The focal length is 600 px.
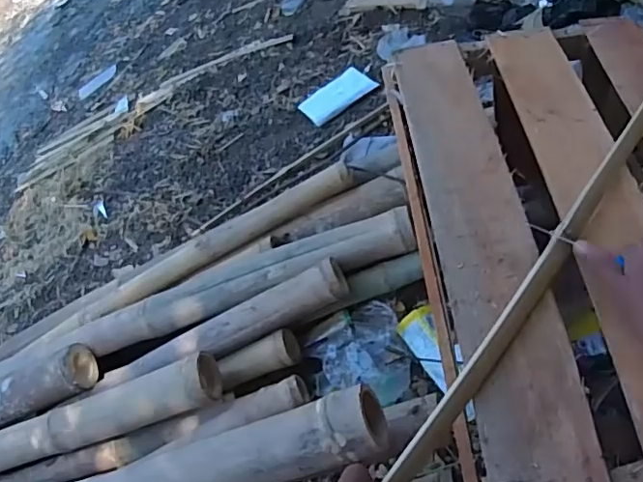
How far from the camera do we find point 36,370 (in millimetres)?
1071

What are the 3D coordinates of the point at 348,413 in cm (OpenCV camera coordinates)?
(2.6, 17.8, 59.6)

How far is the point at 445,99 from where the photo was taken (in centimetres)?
65.3

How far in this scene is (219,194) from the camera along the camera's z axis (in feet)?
4.73

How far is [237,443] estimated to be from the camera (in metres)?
0.65

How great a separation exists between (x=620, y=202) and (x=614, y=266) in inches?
5.17

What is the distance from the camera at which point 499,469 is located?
390mm

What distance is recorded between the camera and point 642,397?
388mm

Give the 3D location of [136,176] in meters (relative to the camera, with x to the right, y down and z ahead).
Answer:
(-0.547, -0.199, 1.687)

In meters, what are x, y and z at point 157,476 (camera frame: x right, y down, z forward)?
(-0.209, 0.277, 0.663)

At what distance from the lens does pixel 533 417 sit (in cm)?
40.5

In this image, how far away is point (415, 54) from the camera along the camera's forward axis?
2.411 feet

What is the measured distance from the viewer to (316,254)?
0.99 meters
